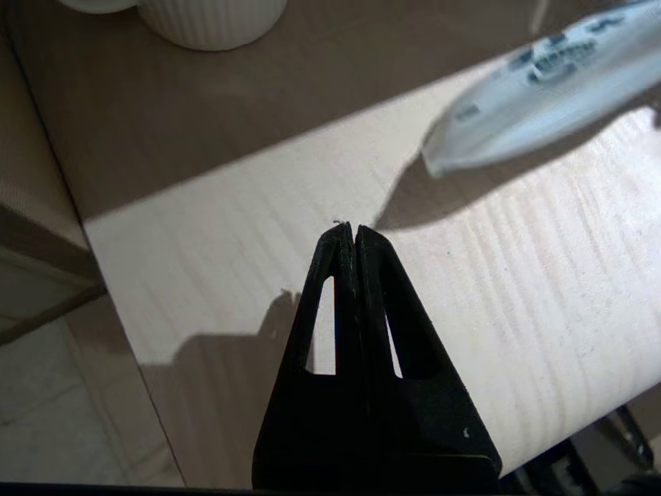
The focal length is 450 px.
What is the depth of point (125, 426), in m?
0.938
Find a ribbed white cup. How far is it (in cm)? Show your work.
Location: (204, 25)
Edges: (147, 25), (273, 25)
Apparent size = 273 − 147 = 126 px
Actual size ≈ 6.7 cm
Distance = focal length × actual size / apparent size = 450 × 6.7 / 126 = 23.9 cm
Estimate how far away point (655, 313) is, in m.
0.235
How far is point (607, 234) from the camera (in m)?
0.242
